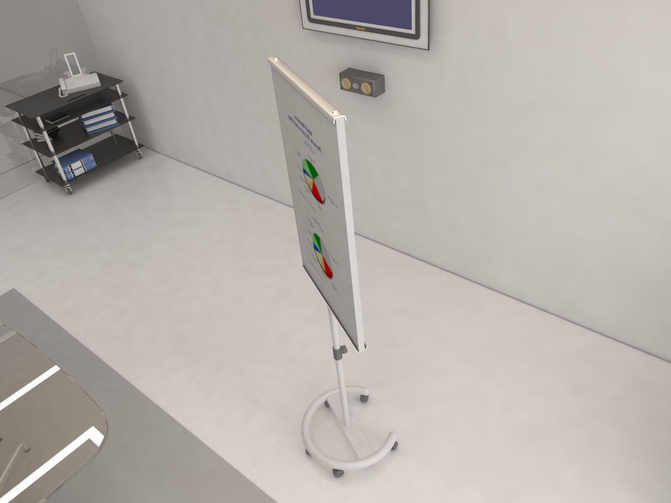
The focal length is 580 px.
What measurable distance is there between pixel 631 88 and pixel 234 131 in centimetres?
338

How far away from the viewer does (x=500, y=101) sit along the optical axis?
3.34 metres

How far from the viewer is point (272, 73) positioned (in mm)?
2309

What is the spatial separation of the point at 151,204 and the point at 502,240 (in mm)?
3335

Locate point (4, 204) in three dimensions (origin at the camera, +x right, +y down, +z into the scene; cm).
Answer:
(-331, -47, 581)

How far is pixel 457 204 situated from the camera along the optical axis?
13.0 ft

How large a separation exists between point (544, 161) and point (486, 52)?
706 mm

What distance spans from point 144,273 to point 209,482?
6.76 feet

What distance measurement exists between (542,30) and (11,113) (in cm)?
504

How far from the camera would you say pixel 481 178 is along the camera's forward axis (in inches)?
146

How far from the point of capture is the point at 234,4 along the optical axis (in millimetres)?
4365

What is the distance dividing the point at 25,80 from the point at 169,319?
10.5 ft

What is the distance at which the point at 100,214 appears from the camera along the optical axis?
18.0ft

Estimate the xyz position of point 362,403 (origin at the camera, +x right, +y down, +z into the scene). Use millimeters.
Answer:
(163, 911, 3488)

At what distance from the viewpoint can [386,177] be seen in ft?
14.0

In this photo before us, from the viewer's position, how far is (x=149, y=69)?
562cm

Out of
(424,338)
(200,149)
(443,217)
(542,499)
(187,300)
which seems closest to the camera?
(542,499)

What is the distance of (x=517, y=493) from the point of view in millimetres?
2958

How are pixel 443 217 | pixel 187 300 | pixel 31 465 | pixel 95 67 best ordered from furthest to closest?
1. pixel 95 67
2. pixel 187 300
3. pixel 443 217
4. pixel 31 465

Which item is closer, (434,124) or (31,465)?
(31,465)

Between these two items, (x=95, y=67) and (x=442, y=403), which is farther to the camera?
(x=95, y=67)

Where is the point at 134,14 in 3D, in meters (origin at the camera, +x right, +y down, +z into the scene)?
(-1.83, -2.16, 5.30)
